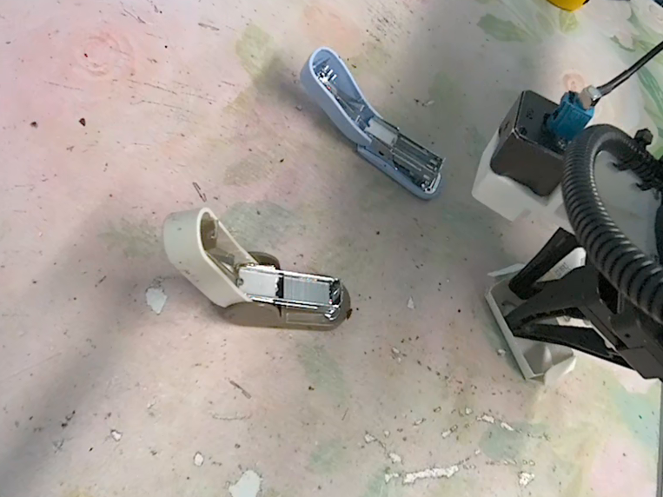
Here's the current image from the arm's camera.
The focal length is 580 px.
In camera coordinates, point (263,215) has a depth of 0.334 metres.
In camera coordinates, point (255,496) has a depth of 0.274 metres.
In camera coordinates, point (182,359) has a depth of 0.289 metres.
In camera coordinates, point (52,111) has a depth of 0.323 metres.
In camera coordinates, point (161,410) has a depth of 0.278 metres.
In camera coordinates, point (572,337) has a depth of 0.292 metres.
